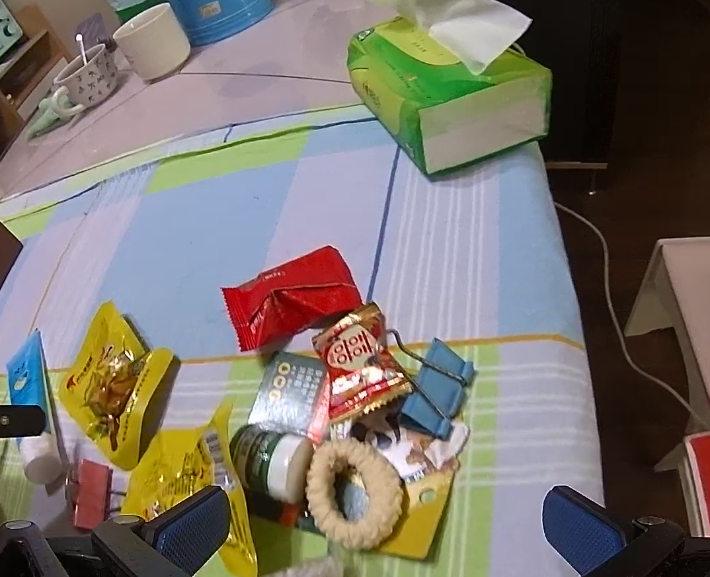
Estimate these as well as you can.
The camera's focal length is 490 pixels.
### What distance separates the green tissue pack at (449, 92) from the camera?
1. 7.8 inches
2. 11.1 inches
2

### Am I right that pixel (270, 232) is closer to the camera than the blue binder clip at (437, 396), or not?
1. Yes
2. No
2

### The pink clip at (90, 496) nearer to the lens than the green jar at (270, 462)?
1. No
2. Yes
1

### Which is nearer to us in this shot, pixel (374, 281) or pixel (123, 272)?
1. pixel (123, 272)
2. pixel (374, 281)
2

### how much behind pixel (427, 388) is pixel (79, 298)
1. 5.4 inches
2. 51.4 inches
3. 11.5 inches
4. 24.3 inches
1

